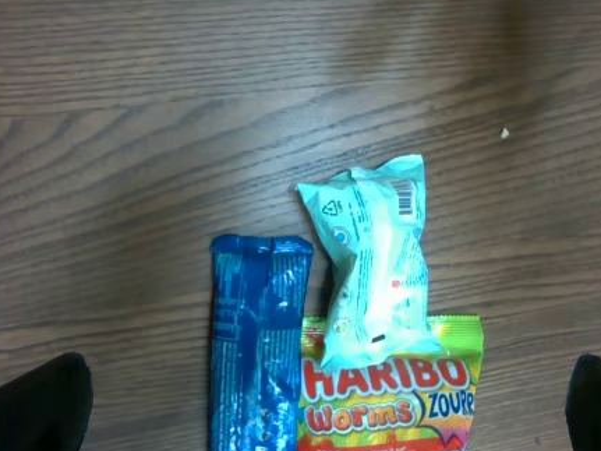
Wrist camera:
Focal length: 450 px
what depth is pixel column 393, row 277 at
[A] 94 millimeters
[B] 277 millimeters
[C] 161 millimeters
[B] 277 millimeters
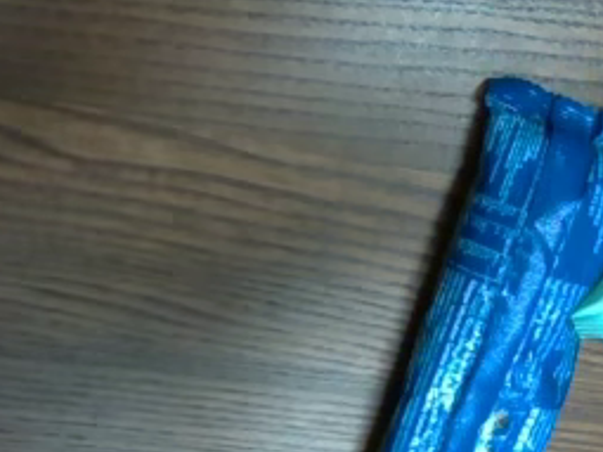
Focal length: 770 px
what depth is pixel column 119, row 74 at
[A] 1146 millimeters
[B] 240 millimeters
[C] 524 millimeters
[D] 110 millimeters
[B] 240 millimeters
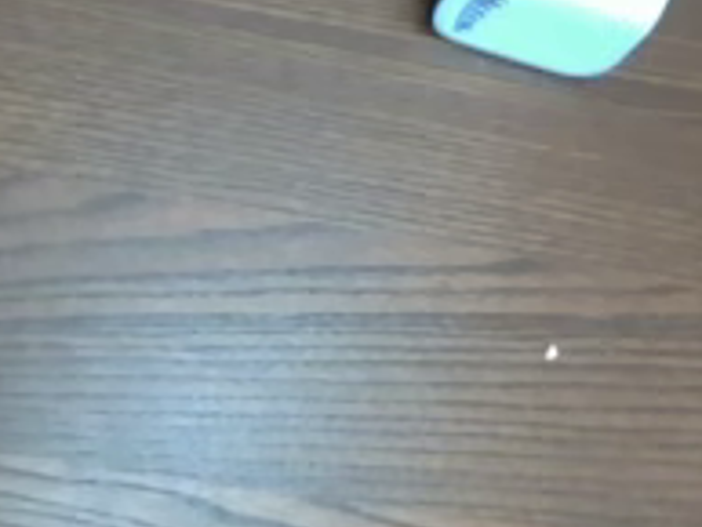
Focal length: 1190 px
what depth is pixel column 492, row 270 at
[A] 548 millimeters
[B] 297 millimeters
[A] 548 millimeters
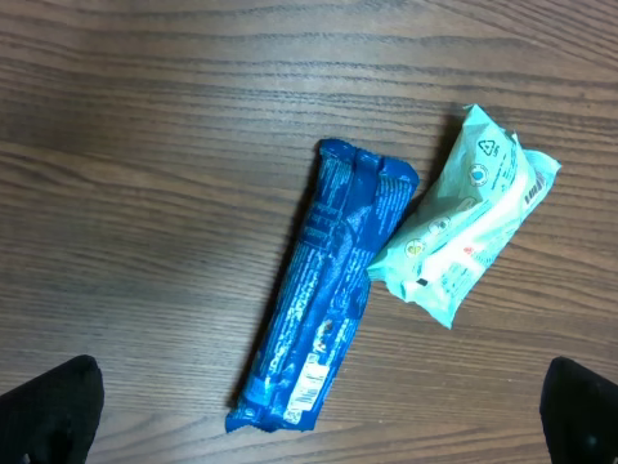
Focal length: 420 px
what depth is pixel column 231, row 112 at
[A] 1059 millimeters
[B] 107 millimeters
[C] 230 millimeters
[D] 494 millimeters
[C] 230 millimeters
